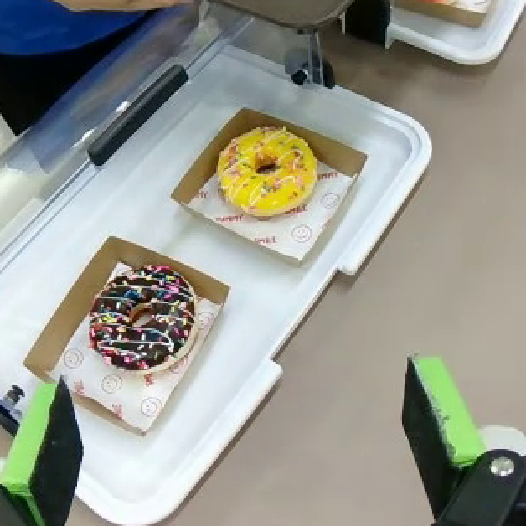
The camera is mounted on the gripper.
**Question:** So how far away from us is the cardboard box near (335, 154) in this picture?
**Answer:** Approximately 57.4 cm.

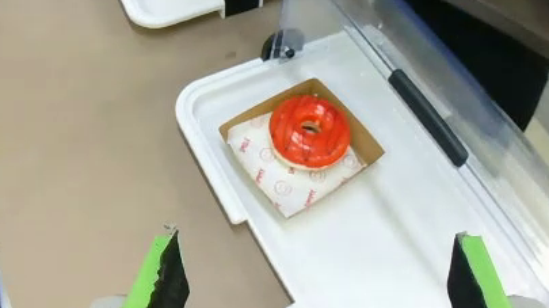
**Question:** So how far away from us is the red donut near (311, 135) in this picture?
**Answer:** Approximately 53.9 cm.

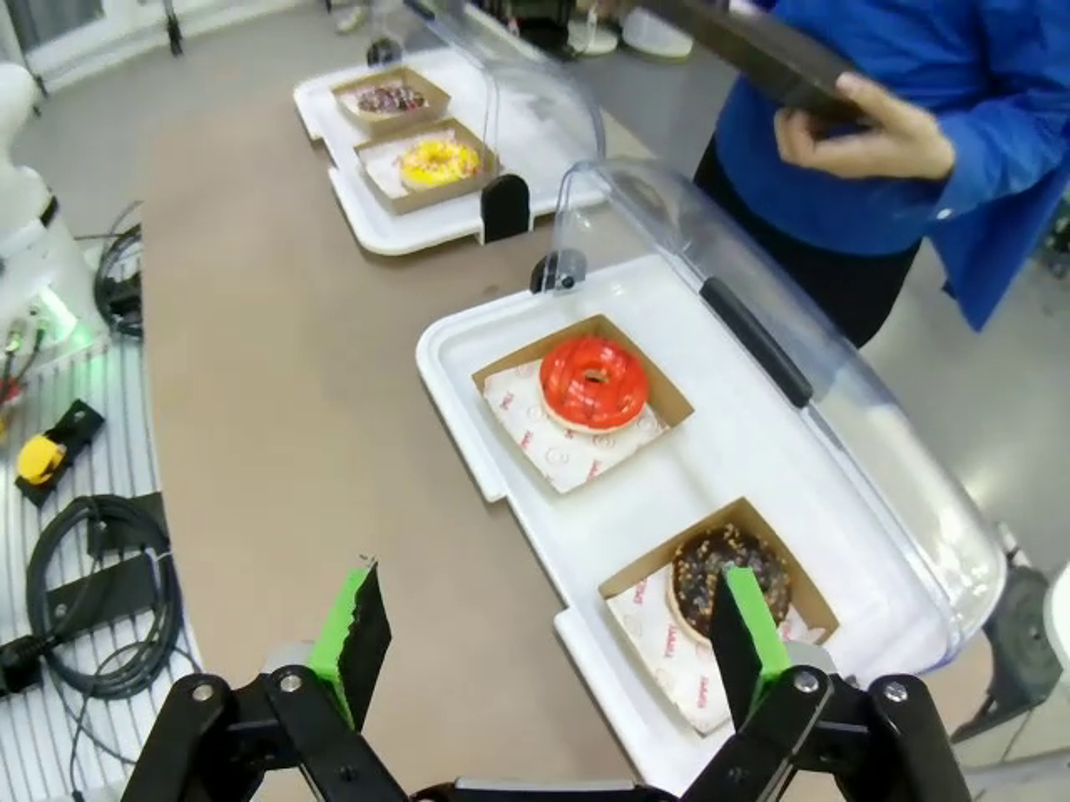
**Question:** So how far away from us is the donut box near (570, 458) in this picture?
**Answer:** Approximately 48.8 cm.

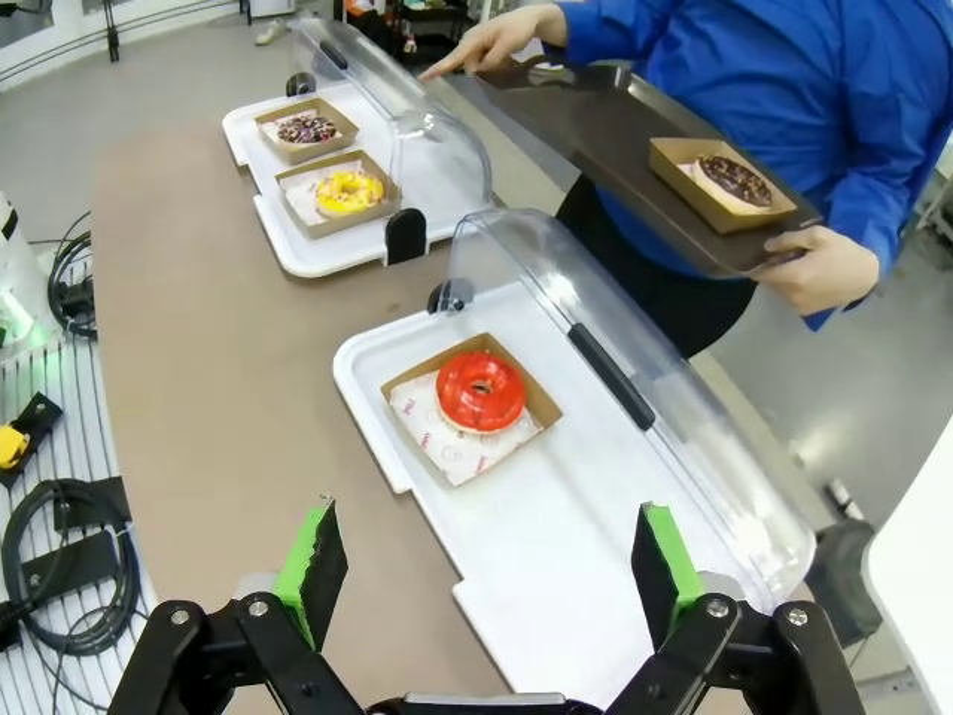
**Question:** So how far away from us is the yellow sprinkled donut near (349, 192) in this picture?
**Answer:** Approximately 70.0 cm.

